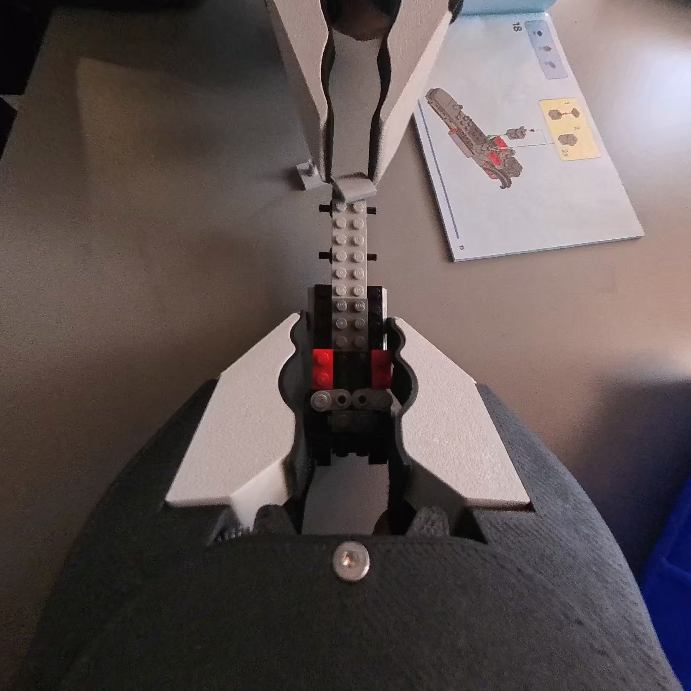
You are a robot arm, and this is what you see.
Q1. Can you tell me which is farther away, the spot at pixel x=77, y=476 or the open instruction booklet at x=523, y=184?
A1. The open instruction booklet at x=523, y=184.

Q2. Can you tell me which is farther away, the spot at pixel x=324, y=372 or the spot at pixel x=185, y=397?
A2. The spot at pixel x=185, y=397.

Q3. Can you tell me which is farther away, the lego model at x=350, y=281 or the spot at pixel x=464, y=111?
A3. The spot at pixel x=464, y=111.

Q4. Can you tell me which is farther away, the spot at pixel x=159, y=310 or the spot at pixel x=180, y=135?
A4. The spot at pixel x=180, y=135.

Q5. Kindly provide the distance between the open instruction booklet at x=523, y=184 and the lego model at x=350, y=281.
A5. 14.3 centimetres.

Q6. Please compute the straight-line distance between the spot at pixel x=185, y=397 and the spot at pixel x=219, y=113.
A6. 17.8 centimetres.

